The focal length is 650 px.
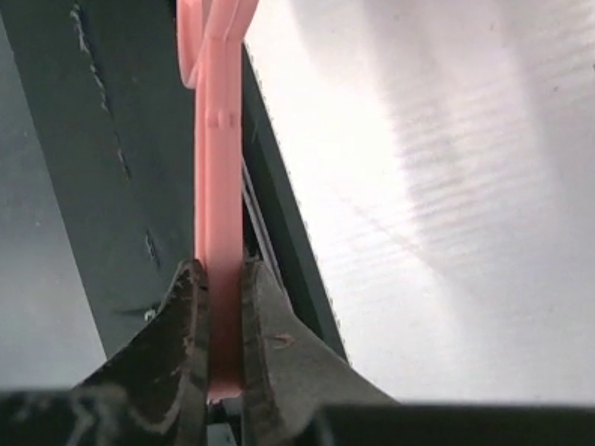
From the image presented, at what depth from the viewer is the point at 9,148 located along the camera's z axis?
40.9 cm

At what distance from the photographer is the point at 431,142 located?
266mm

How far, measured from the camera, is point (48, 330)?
423mm

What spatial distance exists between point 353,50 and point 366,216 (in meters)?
0.071

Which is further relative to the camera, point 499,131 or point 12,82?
point 12,82

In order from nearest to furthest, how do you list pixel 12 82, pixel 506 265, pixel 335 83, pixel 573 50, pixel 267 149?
pixel 573 50 → pixel 506 265 → pixel 335 83 → pixel 267 149 → pixel 12 82

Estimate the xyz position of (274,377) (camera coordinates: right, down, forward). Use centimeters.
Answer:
(-0.3, 2.0, 8.4)

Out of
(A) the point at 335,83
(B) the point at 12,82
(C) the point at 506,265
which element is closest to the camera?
(C) the point at 506,265

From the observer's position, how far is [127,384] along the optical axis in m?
0.079

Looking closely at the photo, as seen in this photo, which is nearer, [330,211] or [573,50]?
[573,50]

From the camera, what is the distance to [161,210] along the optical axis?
351 mm

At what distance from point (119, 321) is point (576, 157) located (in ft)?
0.863

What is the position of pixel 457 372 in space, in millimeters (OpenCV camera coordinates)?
(65, 62, 280)

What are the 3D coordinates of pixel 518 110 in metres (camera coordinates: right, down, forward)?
(0.081, -0.042, 0.247)

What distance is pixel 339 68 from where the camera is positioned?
0.918ft

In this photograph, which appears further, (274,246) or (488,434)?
(274,246)

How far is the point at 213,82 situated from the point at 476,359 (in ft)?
0.601

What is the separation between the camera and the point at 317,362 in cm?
9.0

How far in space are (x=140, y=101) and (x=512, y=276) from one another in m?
0.206

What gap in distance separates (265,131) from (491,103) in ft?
0.341

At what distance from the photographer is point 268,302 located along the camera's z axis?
0.381 feet

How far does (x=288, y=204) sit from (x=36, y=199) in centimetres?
18.9

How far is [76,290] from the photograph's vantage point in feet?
1.312
